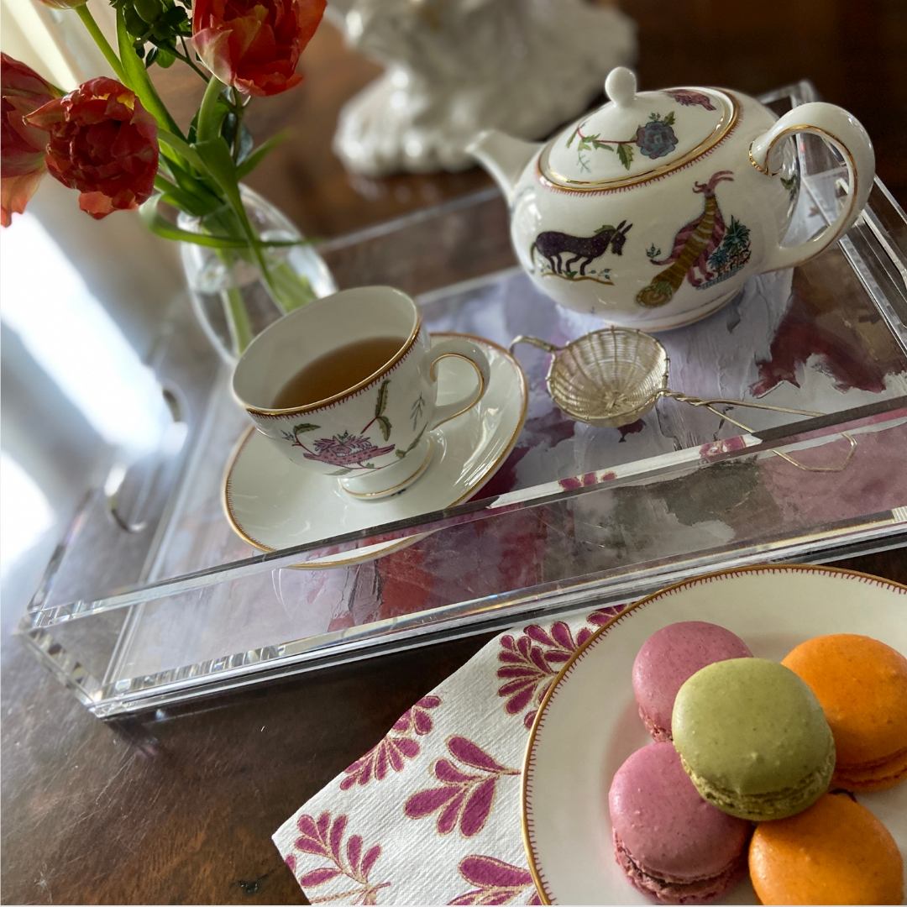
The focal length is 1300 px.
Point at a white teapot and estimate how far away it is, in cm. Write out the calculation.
Pixel: (665, 197)
Edge pixels: (512, 225), (874, 162)
Span in pixels = sqrt((874 - 512)**2 + (225 - 162)**2) = 367 px
Physical span ~ 16.5 cm
Distance = focal length * physical span / span in pixels = 1300 * 16.5 / 367 = 58.4 cm
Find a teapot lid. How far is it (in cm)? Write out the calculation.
Pixel: (636, 135)
Edge pixels: (539, 168), (735, 101)
Span in pixels = sqrt((735 - 539)**2 + (168 - 101)**2) = 207 px
Physical span ~ 9.2 cm
Distance = focal length * physical span / span in pixels = 1300 * 9.2 / 207 = 57.8 cm
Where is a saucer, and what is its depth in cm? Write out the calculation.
Pixel: (333, 512)
Edge pixels: (236, 532), (524, 406)
Span in pixels = sqrt((524 - 236)**2 + (532 - 406)**2) = 314 px
Physical span ~ 15.4 cm
Distance = focal length * physical span / span in pixels = 1300 * 15.4 / 314 = 63.8 cm
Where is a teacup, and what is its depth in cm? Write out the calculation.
Pixel: (365, 408)
Edge pixels: (235, 370), (471, 406)
Span in pixels = sqrt((471 - 235)**2 + (406 - 370)**2) = 239 px
Physical span ~ 11.1 cm
Distance = focal length * physical span / span in pixels = 1300 * 11.1 / 239 = 60.4 cm
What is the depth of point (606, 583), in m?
0.58
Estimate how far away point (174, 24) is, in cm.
59.9
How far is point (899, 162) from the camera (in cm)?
64.3
